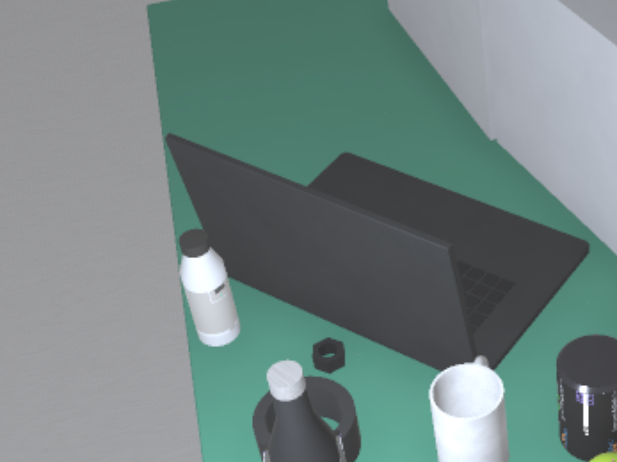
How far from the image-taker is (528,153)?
1.645 meters

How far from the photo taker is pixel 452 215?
63.45 inches

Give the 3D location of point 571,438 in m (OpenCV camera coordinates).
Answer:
(0.250, 0.198, 1.328)

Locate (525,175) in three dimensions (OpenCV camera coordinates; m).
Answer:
(0.257, -0.067, 1.663)

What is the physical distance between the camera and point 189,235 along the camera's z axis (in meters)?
1.463

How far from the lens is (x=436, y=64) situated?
71.91 inches

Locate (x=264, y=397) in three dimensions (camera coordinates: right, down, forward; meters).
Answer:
(-0.044, 0.165, 1.405)

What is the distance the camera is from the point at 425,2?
1778 millimetres

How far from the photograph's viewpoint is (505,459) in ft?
4.418

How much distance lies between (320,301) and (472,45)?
37.7cm

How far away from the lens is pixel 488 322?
148.1cm

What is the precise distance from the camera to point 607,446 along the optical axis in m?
1.318

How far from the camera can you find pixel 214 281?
147.4 cm
